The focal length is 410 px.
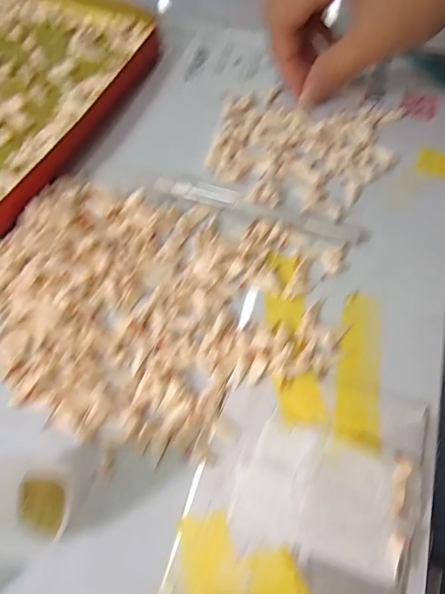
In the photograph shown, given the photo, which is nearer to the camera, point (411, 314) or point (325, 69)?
point (411, 314)

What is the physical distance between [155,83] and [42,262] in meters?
0.15

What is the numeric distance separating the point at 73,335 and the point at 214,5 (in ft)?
1.78

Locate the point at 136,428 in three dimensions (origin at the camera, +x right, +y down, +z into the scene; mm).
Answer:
(-36, 58, 183)

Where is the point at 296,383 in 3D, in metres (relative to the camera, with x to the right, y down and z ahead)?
(0.035, 0.040, 0.182)

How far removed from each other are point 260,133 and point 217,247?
3.43 inches

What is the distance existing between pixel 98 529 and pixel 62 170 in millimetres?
189

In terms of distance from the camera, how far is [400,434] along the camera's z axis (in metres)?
0.17

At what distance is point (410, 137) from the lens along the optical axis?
0.811 ft

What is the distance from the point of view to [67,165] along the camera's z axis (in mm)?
257

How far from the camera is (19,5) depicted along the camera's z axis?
1.120 feet

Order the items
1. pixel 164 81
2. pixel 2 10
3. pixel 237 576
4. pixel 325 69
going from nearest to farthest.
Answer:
pixel 237 576 → pixel 325 69 → pixel 164 81 → pixel 2 10

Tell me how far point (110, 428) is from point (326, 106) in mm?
224

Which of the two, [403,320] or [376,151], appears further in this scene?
[376,151]

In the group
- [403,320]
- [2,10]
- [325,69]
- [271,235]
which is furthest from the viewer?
[2,10]

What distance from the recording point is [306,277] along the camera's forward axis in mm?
211

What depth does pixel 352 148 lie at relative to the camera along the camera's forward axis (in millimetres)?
246

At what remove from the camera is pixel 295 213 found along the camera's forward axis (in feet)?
0.75

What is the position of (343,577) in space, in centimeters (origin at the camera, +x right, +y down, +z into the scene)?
(4.6, 10.8, 14.2)

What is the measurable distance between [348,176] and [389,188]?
25mm

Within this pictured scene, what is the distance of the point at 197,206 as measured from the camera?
238mm

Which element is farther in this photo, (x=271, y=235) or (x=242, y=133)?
(x=242, y=133)

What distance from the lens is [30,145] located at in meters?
0.27
